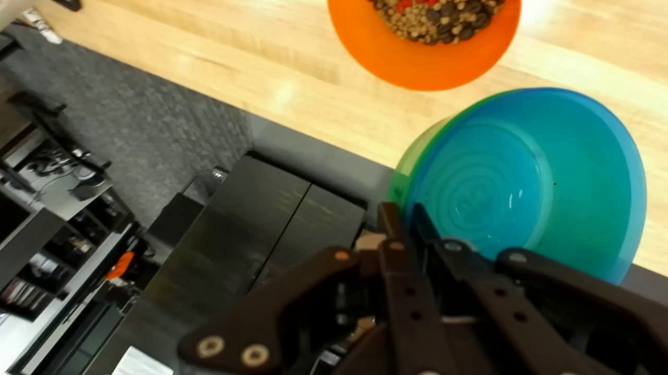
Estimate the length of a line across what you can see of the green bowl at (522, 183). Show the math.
Actual span ≈ 11.1 cm
Edge pixels: (407, 151), (646, 197)
Apparent span = √((646 - 407)² + (197 - 151)²) = 243 px
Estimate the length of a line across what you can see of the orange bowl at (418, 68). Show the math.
Actual span ≈ 11.0 cm
Edge pixels: (343, 45), (509, 45)
Apparent span = 509 - 343 = 166 px
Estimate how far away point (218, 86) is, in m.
0.461
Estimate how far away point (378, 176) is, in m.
2.016
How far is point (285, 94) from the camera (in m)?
0.421
